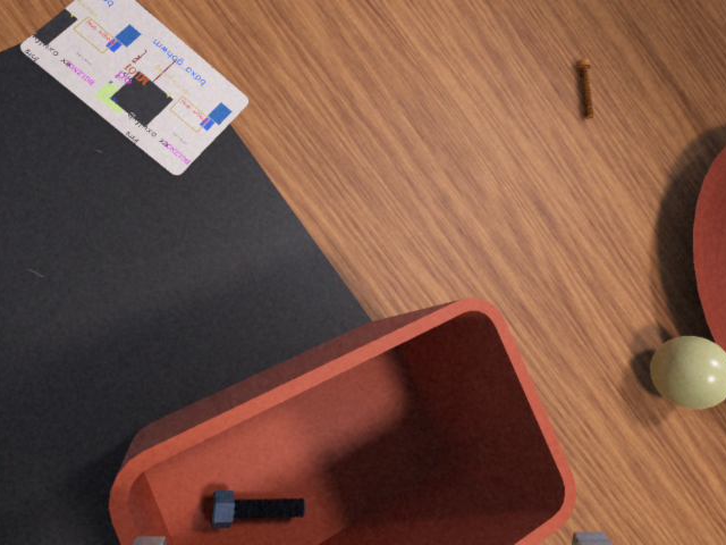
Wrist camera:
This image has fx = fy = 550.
(1) Find the distance between the ball at pixel (692, 372) and the camera.
Solution: about 291 mm
(2) 700 mm — is pixel (710, 534) closer than that to the camera?
Solution: yes
(3) How far into the scene is the bolt at pixel (251, 509), counting from the camera?
Solution: about 225 mm
(4) Quick one: depth of pixel (506, 317)?
Solution: about 297 mm
(5) how far away is the card at pixel (137, 77) from the camera in this shot
Solution: about 250 mm
(6) So how far away from us is the bin at pixel (363, 444) in this picture?
Solution: about 255 mm
(7) Between pixel (396, 470) and pixel (390, 0), which is nearer the lens?
Solution: pixel (396, 470)
